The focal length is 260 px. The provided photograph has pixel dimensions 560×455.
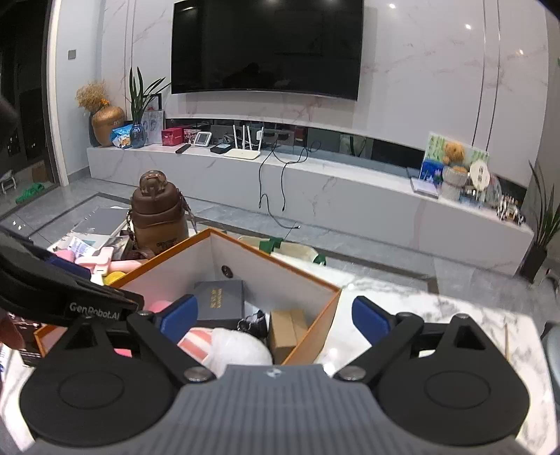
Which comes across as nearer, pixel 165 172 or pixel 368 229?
pixel 368 229

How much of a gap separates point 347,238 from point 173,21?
70.40 inches

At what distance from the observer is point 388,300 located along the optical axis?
0.43 m

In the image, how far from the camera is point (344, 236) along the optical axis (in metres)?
1.37

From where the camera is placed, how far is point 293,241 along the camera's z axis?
1.31 m

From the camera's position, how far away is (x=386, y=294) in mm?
440

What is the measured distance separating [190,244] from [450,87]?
57.90 inches

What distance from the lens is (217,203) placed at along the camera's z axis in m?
1.61

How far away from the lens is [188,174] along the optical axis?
1.58 meters

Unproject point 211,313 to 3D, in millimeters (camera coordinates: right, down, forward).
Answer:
(-85, 105, 335)

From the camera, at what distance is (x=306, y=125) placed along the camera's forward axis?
143.5 centimetres

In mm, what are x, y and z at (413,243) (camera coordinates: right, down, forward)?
(732, 41, 1262)

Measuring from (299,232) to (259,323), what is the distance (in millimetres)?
1068

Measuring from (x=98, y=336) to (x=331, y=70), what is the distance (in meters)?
1.42

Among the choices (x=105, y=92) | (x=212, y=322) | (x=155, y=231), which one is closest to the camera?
(x=212, y=322)

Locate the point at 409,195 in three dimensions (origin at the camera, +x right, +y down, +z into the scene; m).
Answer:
(0.655, -0.198, 1.156)

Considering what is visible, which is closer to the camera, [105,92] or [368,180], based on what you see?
[368,180]

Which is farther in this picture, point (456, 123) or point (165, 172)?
point (165, 172)

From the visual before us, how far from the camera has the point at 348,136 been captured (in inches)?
55.53

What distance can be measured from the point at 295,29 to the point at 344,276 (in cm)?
129.1

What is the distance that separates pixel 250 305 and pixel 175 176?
1.46 metres

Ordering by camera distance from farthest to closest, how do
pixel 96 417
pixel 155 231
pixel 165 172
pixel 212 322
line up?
pixel 165 172 > pixel 155 231 > pixel 212 322 > pixel 96 417

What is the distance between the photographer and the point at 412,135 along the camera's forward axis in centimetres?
122.7
